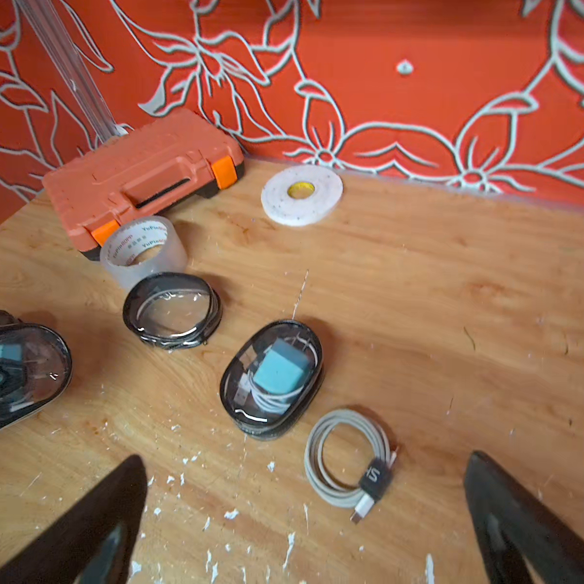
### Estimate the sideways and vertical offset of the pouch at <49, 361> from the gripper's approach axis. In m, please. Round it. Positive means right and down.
-0.23, 0.10

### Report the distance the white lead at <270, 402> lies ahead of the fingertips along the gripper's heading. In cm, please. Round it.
15

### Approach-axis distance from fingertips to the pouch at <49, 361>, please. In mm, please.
167

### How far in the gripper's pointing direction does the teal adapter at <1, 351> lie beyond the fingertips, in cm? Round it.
15

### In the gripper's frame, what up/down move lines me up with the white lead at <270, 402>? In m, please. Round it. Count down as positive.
0.13

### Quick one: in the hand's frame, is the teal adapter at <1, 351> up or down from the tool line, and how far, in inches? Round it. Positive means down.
3

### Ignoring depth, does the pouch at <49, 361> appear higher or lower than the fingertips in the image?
higher

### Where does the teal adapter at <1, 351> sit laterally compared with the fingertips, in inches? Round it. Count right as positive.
-10

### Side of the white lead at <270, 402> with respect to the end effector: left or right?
left

